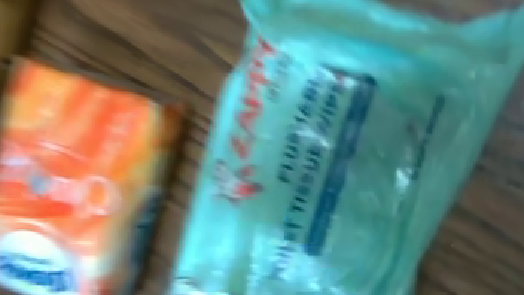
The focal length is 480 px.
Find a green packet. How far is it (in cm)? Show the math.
Pixel: (368, 84)
Edge pixels: (211, 133), (436, 224)
Span in pixels = √((436 - 211)² + (224 - 133)²) = 243 px
Actual span ≈ 6.4 cm
Depth = focal length · actual span / span in pixels = 480 · 6.4 / 243 = 12.6 cm
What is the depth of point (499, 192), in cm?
13.5
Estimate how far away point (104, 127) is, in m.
0.142
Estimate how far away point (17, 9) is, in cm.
16.8
